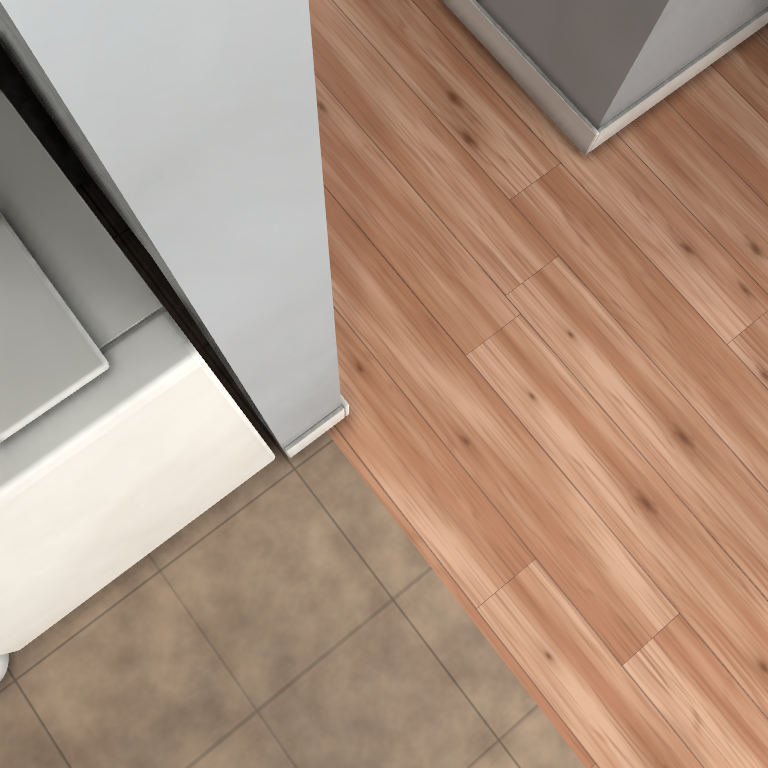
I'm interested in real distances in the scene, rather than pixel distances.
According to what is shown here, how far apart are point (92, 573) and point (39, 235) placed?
2.265 feet

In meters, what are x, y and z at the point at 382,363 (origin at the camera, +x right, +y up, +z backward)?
(-0.003, 0.044, -1.542)

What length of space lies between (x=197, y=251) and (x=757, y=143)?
1.631 m

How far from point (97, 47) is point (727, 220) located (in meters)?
1.637

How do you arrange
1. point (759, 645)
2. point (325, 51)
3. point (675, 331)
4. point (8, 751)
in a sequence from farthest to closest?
1. point (325, 51)
2. point (675, 331)
3. point (759, 645)
4. point (8, 751)

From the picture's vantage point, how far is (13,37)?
358 millimetres

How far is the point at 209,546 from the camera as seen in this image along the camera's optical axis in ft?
4.707

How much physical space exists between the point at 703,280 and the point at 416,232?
26.01 inches

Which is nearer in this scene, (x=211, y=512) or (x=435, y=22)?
(x=211, y=512)

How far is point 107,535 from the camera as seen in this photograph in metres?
1.073

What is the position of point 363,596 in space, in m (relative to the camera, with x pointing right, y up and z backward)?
(-0.041, -0.424, -1.424)

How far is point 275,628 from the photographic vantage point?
4.601 ft

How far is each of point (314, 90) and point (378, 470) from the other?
1078 millimetres

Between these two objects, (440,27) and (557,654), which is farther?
(440,27)

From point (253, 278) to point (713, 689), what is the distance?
1.284 metres

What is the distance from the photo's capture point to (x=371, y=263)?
5.241 feet

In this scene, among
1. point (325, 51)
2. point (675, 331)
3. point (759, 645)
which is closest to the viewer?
point (759, 645)

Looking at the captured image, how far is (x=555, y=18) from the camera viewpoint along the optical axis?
149.8cm

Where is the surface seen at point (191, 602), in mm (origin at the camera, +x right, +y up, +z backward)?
(-380, -431, -1408)

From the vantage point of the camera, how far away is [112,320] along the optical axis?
0.716m

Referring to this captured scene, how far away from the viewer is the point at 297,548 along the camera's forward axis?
1.441 metres

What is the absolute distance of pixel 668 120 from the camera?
1.718 metres
